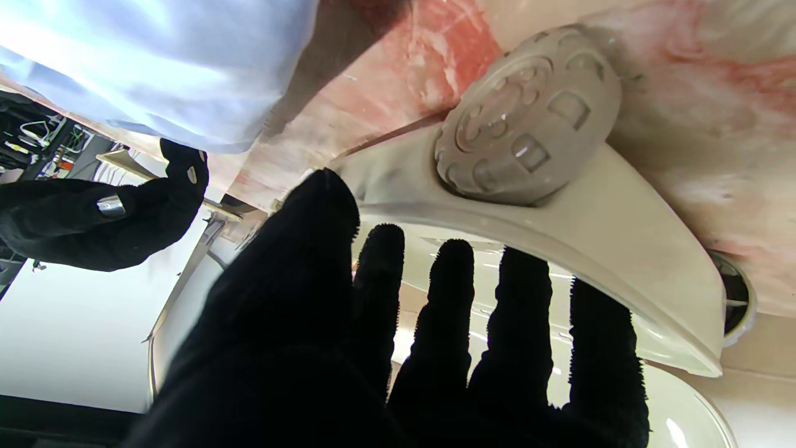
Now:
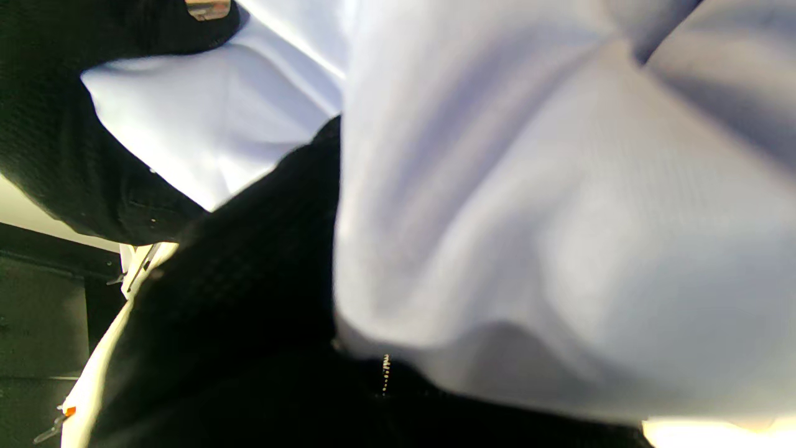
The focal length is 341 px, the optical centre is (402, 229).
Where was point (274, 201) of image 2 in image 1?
moved
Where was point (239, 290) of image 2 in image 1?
moved
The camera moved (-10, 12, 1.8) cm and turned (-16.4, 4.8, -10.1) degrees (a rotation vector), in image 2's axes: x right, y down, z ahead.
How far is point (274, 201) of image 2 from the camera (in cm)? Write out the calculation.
Same point in image 1: it moved, so can't triangulate
Depth by eye ≈ 6.2 cm
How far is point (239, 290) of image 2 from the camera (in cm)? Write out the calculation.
Same point in image 1: it moved, so can't triangulate
Depth by eye ≈ 5.7 cm
